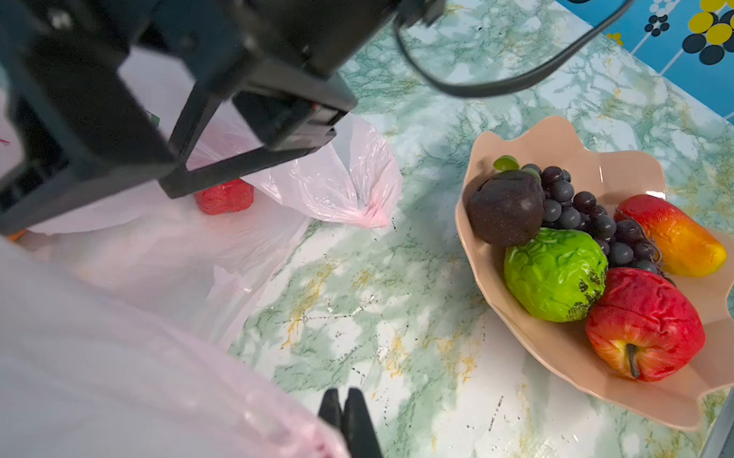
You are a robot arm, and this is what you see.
Q1. Depth to point (252, 81), please. A rough figure will do.
A1. 7 cm

Q2. Roughly how much farther back than the red apple at (642, 321) is the peach bowl at (556, 141)? A rough figure will do.
A2. 11 cm

Q3. What's the camera depth reading for the green fruit at (553, 272)? A rough figure will do.
A3. 28 cm

Q4. From where this photo was taken, how far away is the mango at (674, 240)? A rough figure will do.
A4. 33 cm

Q5. Work out how far point (297, 370) is from the camera's viewpoint. A rough figure will do.
A5. 27 cm

